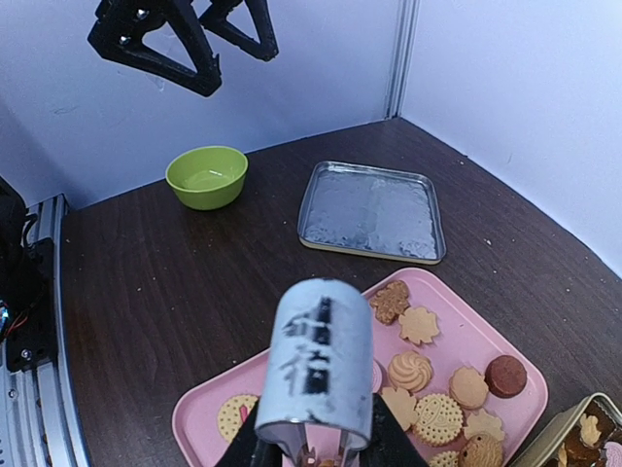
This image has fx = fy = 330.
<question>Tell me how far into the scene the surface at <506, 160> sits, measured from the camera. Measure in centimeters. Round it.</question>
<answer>55 cm</answer>
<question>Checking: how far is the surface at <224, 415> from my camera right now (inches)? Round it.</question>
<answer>9 in</answer>
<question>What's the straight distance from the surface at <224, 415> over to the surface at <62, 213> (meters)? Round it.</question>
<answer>0.42 m</answer>
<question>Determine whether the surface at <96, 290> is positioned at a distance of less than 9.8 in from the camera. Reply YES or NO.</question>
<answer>NO</answer>
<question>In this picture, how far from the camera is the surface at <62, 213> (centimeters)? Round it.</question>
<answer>42 cm</answer>
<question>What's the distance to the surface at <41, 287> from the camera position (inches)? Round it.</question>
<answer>12 in</answer>
